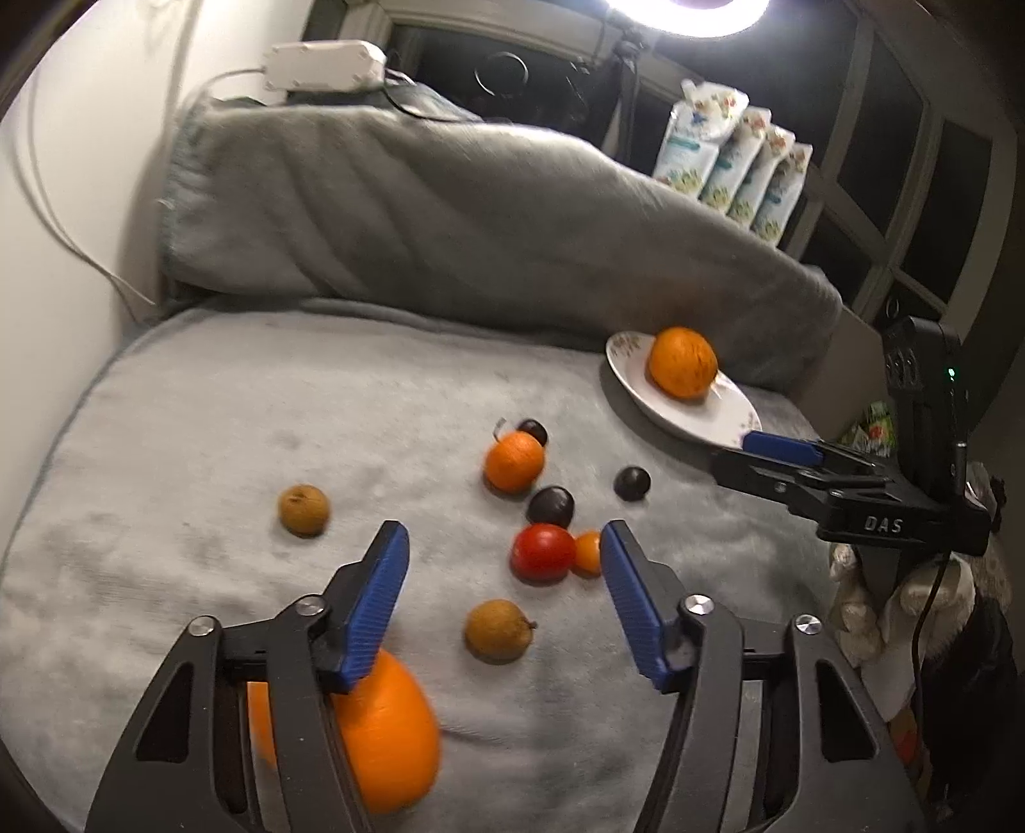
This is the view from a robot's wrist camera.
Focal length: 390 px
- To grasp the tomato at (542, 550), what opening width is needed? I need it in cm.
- Approx. 3.2 centimetres
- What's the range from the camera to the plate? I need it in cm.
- Approx. 36.6 centimetres
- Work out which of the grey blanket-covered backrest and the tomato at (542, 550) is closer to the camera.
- The tomato
